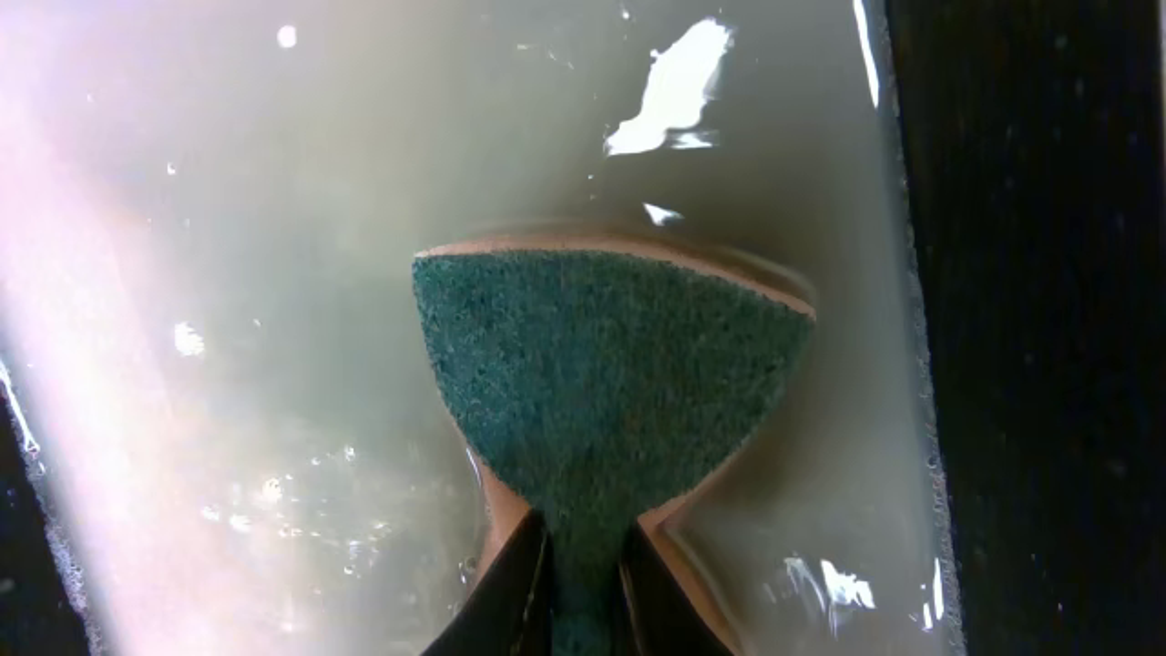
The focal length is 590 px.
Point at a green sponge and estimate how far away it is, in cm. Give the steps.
Location: (613, 347)
Endpoints: (417, 302), (692, 487)
Apparent size = √((692 - 417)² + (487 - 302)²) = 331 px
Real size ≈ 5.0 cm
Depth = focal length · real size / apparent size = 590 · 5.0 / 331 = 8.9 cm
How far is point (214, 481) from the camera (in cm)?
11.6
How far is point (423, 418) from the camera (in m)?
0.11
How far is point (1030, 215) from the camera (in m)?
0.07
